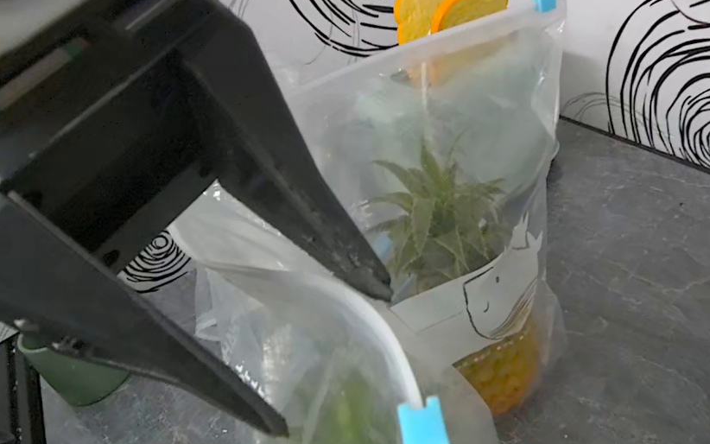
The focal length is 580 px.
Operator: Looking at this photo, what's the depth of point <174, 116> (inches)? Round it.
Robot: 7 inches.
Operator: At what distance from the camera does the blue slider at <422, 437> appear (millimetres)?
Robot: 103 millimetres.
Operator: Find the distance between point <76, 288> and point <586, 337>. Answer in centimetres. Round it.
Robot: 46 centimetres.
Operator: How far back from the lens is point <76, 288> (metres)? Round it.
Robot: 0.14 metres.
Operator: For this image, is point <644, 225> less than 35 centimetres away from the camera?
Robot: No.
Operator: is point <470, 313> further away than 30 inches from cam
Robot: No.
